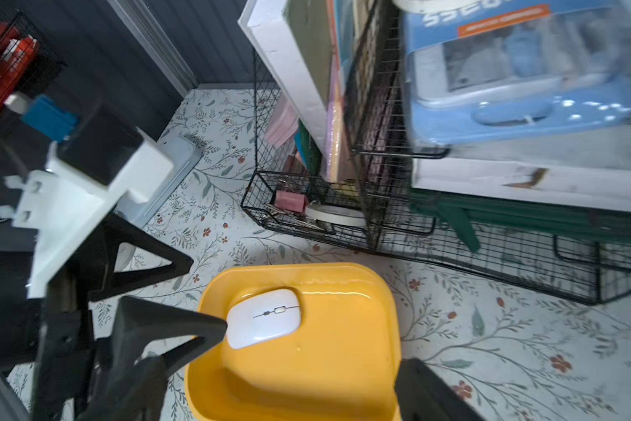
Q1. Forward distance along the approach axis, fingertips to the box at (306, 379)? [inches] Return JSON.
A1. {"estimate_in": 6}

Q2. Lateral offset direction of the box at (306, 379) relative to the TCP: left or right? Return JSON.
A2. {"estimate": "right"}

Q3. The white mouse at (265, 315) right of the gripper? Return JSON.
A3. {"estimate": false}

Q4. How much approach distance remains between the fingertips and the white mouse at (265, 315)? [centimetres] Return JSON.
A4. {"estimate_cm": 21}

